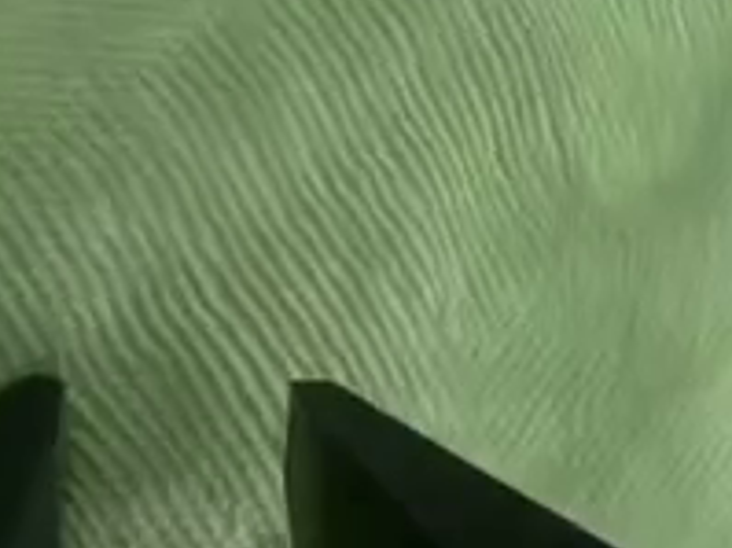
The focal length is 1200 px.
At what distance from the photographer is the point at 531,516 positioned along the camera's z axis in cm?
8.3

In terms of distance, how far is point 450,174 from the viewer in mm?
124

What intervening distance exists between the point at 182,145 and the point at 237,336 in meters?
0.02

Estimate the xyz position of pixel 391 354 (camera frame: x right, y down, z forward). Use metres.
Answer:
(0.002, 0.008, 0.119)

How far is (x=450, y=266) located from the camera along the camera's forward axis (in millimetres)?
123

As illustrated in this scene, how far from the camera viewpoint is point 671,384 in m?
0.14

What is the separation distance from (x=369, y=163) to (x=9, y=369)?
0.133 ft

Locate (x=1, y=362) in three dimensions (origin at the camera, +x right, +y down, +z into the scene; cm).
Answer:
(-3.0, 0.8, 9.7)

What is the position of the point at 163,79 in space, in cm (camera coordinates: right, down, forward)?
(-1.8, -1.8, 10.7)

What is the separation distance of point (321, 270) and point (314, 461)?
0.075ft

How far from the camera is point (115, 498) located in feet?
0.34

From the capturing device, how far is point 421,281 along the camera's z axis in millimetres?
121

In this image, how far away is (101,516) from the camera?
102 millimetres

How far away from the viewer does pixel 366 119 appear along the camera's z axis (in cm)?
11.8

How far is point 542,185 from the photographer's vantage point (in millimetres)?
131
